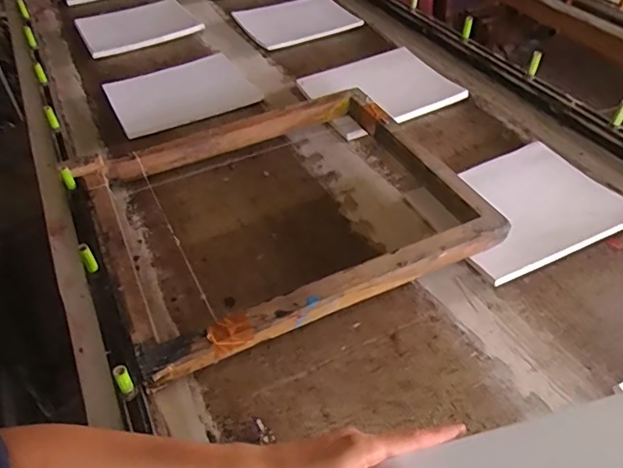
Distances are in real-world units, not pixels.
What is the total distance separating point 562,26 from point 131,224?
4.080 feet

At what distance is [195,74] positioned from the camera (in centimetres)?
103.5

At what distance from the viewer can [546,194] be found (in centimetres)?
77.1

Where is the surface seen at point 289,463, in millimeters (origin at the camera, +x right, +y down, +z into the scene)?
(-16, 161, 349)

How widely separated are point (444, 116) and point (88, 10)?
100.1 cm

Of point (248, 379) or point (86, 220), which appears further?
point (86, 220)

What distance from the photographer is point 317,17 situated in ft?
4.256

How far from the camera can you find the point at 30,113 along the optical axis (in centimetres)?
90.2

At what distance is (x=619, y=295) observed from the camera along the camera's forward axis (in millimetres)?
663

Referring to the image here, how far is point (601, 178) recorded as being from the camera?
83.0 centimetres

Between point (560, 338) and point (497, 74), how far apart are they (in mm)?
621

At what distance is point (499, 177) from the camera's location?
2.630ft

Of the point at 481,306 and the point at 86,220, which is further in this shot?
the point at 86,220

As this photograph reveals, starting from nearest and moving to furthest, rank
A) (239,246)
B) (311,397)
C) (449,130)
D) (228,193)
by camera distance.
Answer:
(311,397) → (239,246) → (228,193) → (449,130)

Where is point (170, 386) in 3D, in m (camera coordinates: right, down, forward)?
(-0.164, 0.177, 0.567)

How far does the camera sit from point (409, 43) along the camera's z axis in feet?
3.874

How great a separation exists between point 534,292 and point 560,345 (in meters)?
0.078

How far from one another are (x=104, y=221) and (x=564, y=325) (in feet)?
2.027

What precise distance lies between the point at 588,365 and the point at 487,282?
0.144 m

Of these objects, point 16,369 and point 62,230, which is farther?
point 16,369

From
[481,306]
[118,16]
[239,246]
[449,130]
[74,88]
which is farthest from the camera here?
[118,16]

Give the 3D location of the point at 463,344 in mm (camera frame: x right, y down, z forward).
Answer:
(179, 131, 606)

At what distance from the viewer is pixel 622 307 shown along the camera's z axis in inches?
25.63
